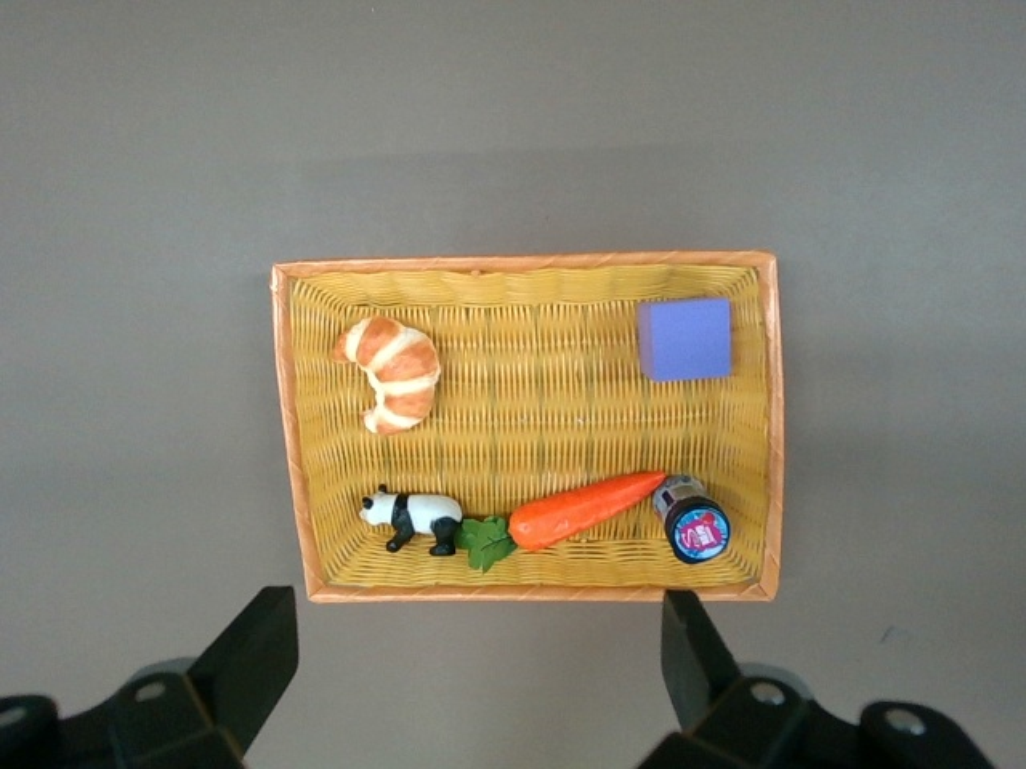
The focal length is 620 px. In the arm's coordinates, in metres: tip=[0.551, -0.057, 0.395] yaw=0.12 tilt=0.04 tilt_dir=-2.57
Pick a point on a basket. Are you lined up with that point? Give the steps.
Basket: at (547, 404)
Going straight down, the gripper lands at: (522, 415)
Gap right in the picture: about 0.022 m
Gap up in the picture: about 0.009 m
Picture right, in the arm's axes = (cos(yaw), sin(yaw)) = (cos(0.12), sin(0.12)) = (0.993, 0.120)
Picture up, in the arm's axes = (-sin(yaw), cos(yaw)) = (-0.120, 0.993)
Move = gap right * picture right + gap up * picture up = 0.022 * (0.993, 0.120) + 0.009 * (-0.120, 0.993) = (0.021, 0.012) m
Goal = tip + move = (0.551, -0.057) + (0.021, 0.012) = (0.572, -0.045) m
Distance to move = sqrt(0.021^2 + 0.012^2) = 0.024 m
Lined up (within 0.02 m)? 0.024 >= 0.02, so no
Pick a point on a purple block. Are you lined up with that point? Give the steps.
Purple block: at (682, 335)
Going straight down, the gripper lands at: (522, 415)
Gap right in the picture: about 0.126 m
Gap up in the picture: about 0.069 m
Picture right, in the arm's axes = (cos(yaw), sin(yaw)) = (cos(0.12), sin(0.12)) = (0.993, 0.120)
Picture up, in the arm's axes = (-sin(yaw), cos(yaw)) = (-0.120, 0.993)
Move = gap right * picture right + gap up * picture up = 0.126 * (0.993, 0.120) + 0.069 * (-0.120, 0.993) = (0.117, 0.084) m
Goal = tip + move = (0.551, -0.057) + (0.117, 0.084) = (0.668, 0.027) m
Distance to move = sqrt(0.117^2 + 0.084^2) = 0.144 m
Lined up (within 0.02 m)? 0.144 >= 0.02, so no
